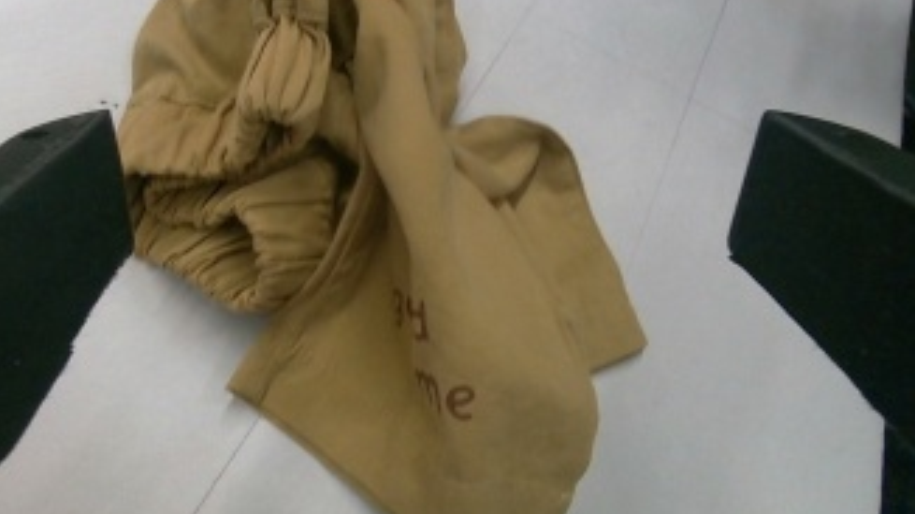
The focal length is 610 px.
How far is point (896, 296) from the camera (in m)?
0.067
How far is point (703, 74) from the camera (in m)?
0.316
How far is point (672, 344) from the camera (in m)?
0.233
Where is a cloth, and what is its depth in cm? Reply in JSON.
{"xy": [360, 220], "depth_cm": 19.8}
